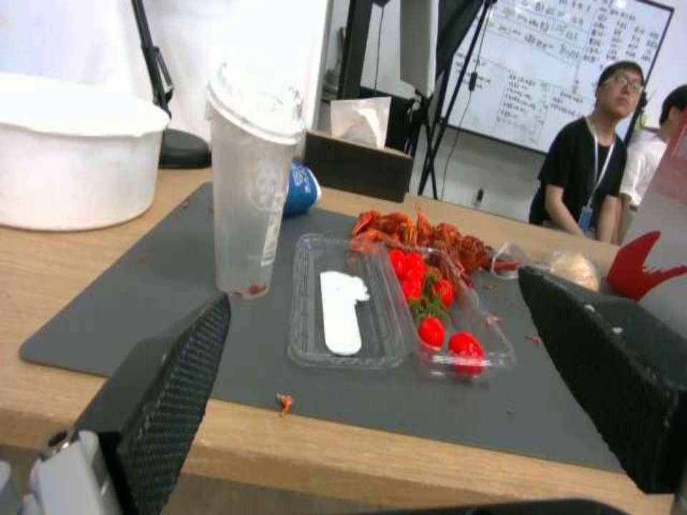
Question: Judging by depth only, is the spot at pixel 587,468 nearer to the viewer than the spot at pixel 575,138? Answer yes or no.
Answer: yes

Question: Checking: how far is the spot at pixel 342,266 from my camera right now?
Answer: 44.1 centimetres

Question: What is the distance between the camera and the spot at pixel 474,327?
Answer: 37.9 centimetres

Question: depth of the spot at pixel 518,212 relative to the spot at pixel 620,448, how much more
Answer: 283.4 centimetres

